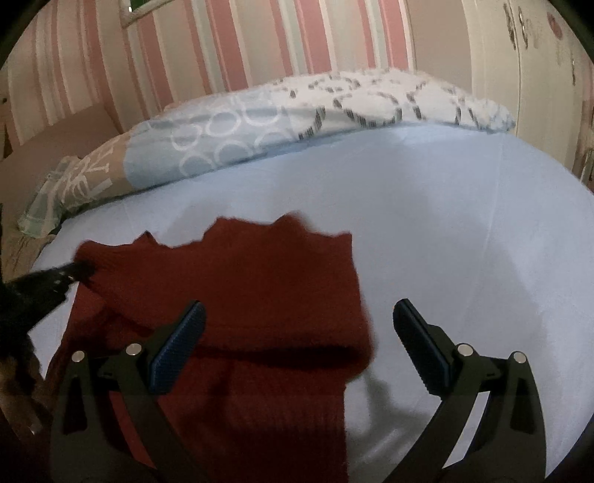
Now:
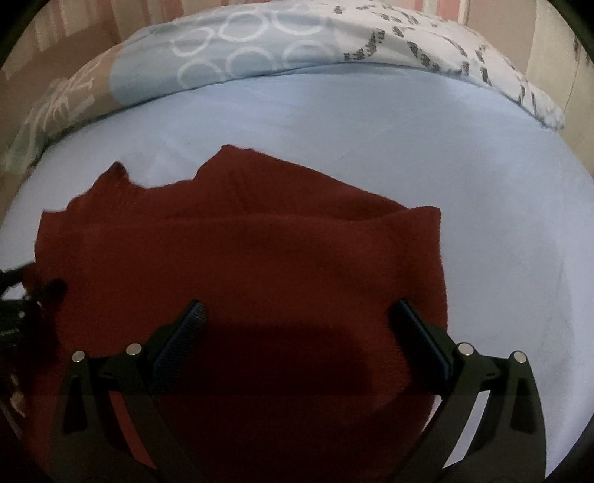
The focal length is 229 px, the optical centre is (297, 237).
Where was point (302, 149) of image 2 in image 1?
[267, 213]
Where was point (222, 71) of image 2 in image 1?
[212, 161]
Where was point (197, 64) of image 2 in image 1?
[194, 156]
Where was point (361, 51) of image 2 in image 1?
[310, 129]
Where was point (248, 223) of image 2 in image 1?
[233, 253]
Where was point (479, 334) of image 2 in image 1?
[387, 295]
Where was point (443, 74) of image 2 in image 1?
[380, 127]
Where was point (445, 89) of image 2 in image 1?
[381, 139]
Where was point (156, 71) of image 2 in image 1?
[162, 162]
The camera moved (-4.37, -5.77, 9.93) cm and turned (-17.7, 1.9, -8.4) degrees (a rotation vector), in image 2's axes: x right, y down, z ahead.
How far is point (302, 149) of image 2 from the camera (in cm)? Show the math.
In image 1: (267, 213)
Lens distortion: small
With the camera's turn undone = (267, 213) rotated by (17.7, -1.9, 8.4) degrees = (266, 131)
Shift in x = 266 - 302 = -36 px
Pixels from centre = 266 - 297 = -31 px
Depth = (focal length * move right - pixels from centre * move ahead) / shift = (229 * (-4.37) - (-31) * 9.93) / (-36) = (-1000.73 - (-307.83)) / (-36) = -692.9 / (-36) = 19.2 cm
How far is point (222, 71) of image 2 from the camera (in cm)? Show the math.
In image 1: (212, 161)
Lens distortion: too large to triangulate
Depth by eye ~ 31.2 cm
